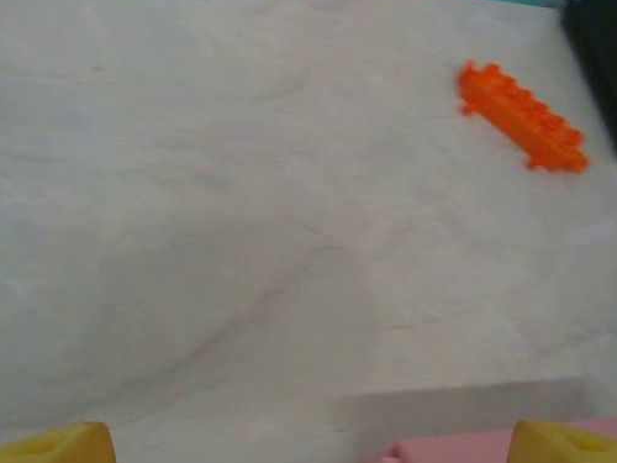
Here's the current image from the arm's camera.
Query: Which vertical direction in the image leads the gripper toward the orange toy brick located at (x=492, y=94)?
a. down b. up
Result: b. up
Query: So in this frame, is the orange toy brick located at (x=492, y=94) off to the left or the right of the gripper?
a. right b. left
Result: a. right
